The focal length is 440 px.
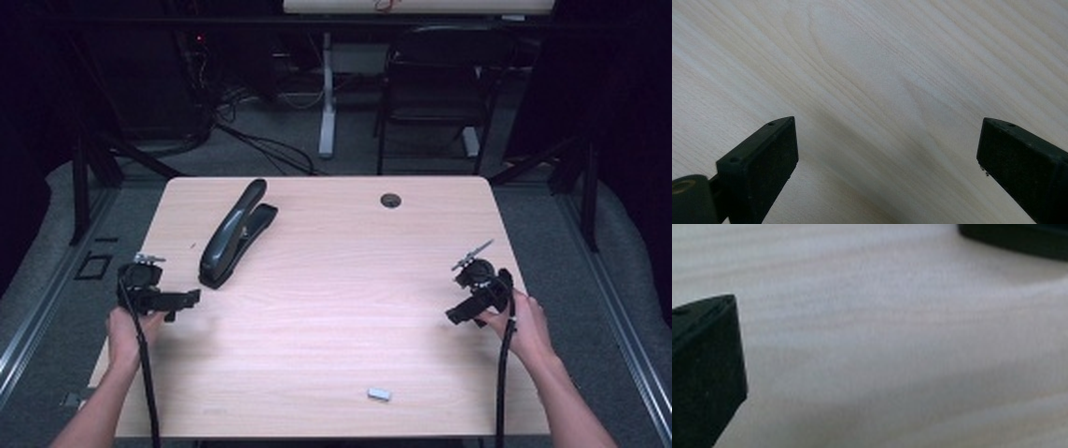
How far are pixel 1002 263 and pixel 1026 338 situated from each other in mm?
27

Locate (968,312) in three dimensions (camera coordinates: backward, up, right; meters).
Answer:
(-0.138, 0.008, 0.032)

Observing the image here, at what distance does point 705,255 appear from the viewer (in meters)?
0.146

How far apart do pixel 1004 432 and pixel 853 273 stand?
6.8 cm

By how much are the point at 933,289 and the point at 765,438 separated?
6.7cm

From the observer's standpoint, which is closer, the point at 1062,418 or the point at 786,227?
the point at 1062,418

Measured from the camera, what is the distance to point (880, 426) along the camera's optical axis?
0.130m

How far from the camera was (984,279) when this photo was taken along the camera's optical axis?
14.1 centimetres

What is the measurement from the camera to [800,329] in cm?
13.9

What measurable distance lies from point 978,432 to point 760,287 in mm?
81

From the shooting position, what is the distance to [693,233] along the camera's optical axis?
14.9cm

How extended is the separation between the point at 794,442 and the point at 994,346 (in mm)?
66

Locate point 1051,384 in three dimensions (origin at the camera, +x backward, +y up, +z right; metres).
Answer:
(-0.131, -0.015, 0.056)

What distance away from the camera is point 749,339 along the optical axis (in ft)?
0.455

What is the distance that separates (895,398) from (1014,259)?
0.061 meters

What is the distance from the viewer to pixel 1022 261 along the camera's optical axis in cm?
14.2

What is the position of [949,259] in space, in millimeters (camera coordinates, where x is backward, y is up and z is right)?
(-143, 26, 27)

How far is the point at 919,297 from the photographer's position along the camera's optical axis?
140 millimetres

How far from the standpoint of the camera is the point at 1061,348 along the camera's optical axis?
0.439ft
